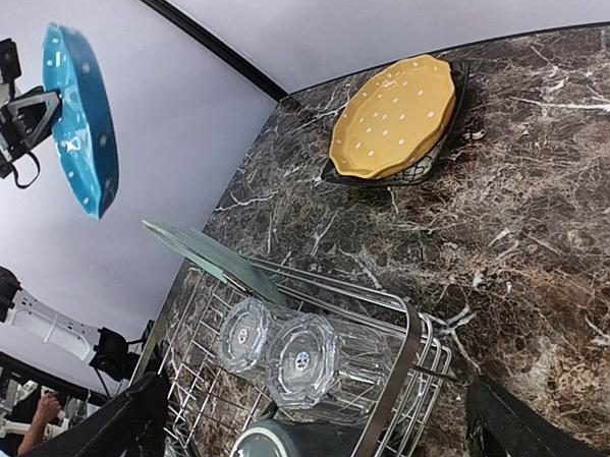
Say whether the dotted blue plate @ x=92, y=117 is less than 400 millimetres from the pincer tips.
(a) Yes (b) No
(a) Yes
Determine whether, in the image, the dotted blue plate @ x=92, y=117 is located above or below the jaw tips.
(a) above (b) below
(a) above
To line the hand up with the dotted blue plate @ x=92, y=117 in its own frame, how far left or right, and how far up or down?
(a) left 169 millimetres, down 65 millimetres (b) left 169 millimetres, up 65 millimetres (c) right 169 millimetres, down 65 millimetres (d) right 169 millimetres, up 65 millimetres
(b) left 169 millimetres, up 65 millimetres
